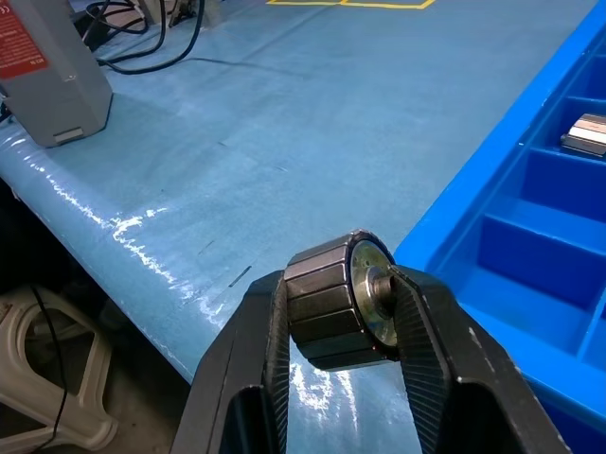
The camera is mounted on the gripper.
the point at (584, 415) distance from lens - 0.092 metres
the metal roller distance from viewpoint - 0.091 metres
